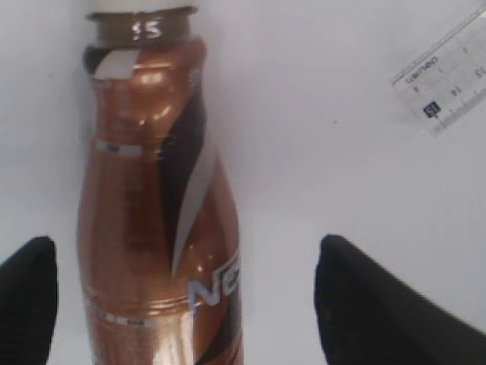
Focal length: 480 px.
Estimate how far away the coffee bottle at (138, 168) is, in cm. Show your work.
Real size ≈ 4.4 cm
Opposite edges: (86, 170), (221, 166)
Size in pixels = √((221 - 86)² + (170 - 166)²) = 135 px
Depth = focal length · real size / size in pixels = 480 · 4.4 / 135 = 15.6 cm
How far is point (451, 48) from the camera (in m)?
0.170
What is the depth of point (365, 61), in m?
0.180
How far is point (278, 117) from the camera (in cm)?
18.7
